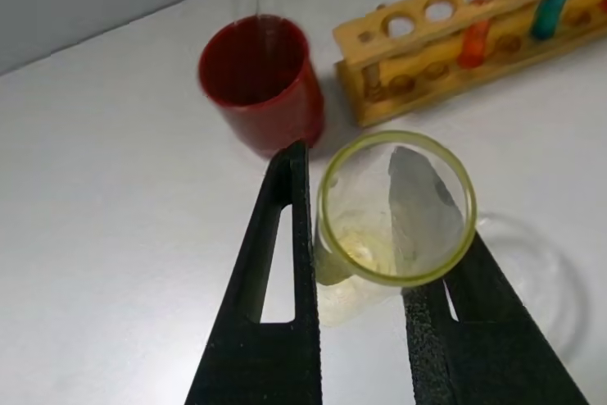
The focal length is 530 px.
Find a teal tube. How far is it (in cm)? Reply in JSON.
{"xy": [551, 6], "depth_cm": 37.4}
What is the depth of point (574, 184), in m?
0.373
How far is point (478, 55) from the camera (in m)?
0.404
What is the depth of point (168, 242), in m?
0.426
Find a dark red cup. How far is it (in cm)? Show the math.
Location: (256, 73)
Edges: (211, 100), (314, 72)
Size in the image = √((314 − 211)² + (100 − 72)²) = 107 px
Physical size ≈ 8.1 cm
Distance from the camera = focal length × physical size / size in the image = 530 × 8.1 / 107 = 40.1 cm
